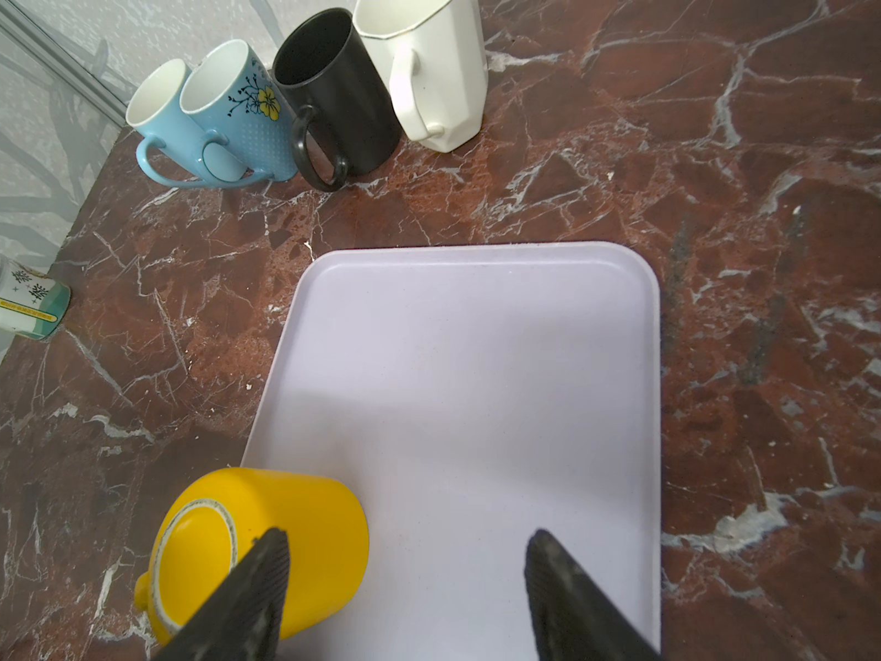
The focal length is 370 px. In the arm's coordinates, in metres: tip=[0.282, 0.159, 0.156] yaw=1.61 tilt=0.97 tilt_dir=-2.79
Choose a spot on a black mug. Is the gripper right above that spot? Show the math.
Black mug: at (325, 74)
Going straight down, the gripper lands at: (498, 531)
Offset right in the picture ≈ -0.080 m
Offset up in the picture ≈ 0.296 m
Picture right, in the arm's axes = (cos(yaw), sin(yaw)) = (cos(1.61), sin(1.61)) = (-0.039, 0.999)
Picture up, in the arm's axes = (-sin(yaw), cos(yaw)) = (-0.999, -0.039)
Move = offset right · picture right + offset up · picture up = -0.080 · (-0.039, 0.999) + 0.296 · (-0.999, -0.039) = (-0.293, -0.091) m
Target = tip + move = (0.282, 0.159) + (-0.293, -0.091) = (-0.011, 0.068) m
Length of the move = √((-0.293)² + (-0.091)²) = 0.307 m
Lined up (within 0.02 m)? 0.307 ≥ 0.02, so no
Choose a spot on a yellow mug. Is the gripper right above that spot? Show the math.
Yellow mug: at (240, 501)
Going straight down, the gripper lands at: (498, 531)
Offset right in the picture ≈ -0.103 m
Offset up in the picture ≈ 0.014 m
Picture right, in the arm's axes = (cos(yaw), sin(yaw)) = (cos(1.61), sin(1.61)) = (-0.039, 0.999)
Picture up, in the arm's axes = (-sin(yaw), cos(yaw)) = (-0.999, -0.039)
Move = offset right · picture right + offset up · picture up = -0.103 · (-0.039, 0.999) + 0.014 · (-0.999, -0.039) = (-0.010, -0.103) m
Target = tip + move = (0.282, 0.159) + (-0.010, -0.103) = (0.272, 0.056) m
Length of the move = √((-0.010)² + (-0.103)²) = 0.103 m
Lined up (within 0.02 m)? 0.103 ≥ 0.02, so no
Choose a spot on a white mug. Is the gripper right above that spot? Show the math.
White mug: at (424, 42)
Going straight down, the gripper lands at: (498, 531)
Offset right in the picture ≈ 0.001 m
Offset up in the picture ≈ 0.267 m
Picture right, in the arm's axes = (cos(yaw), sin(yaw)) = (cos(1.61), sin(1.61)) = (-0.039, 0.999)
Picture up, in the arm's axes = (-sin(yaw), cos(yaw)) = (-0.999, -0.039)
Move = offset right · picture right + offset up · picture up = 0.001 · (-0.039, 0.999) + 0.267 · (-0.999, -0.039) = (-0.267, -0.009) m
Target = tip + move = (0.282, 0.159) + (-0.267, -0.009) = (0.015, 0.150) m
Length of the move = √((-0.267)² + (-0.009)²) = 0.267 m
Lined up (within 0.02 m)? 0.267 ≥ 0.02, so no
